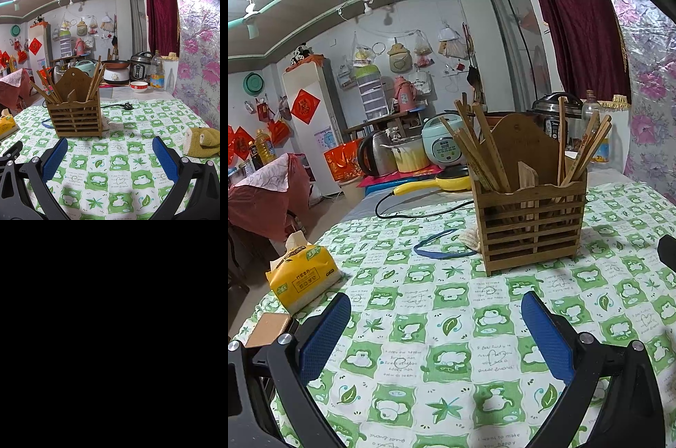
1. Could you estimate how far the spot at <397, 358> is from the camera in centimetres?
18.1 cm
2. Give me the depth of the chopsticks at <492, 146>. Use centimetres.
19.1 cm
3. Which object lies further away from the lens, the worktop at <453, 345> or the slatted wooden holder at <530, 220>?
The slatted wooden holder
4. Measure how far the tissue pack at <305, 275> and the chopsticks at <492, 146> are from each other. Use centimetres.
30.6 cm
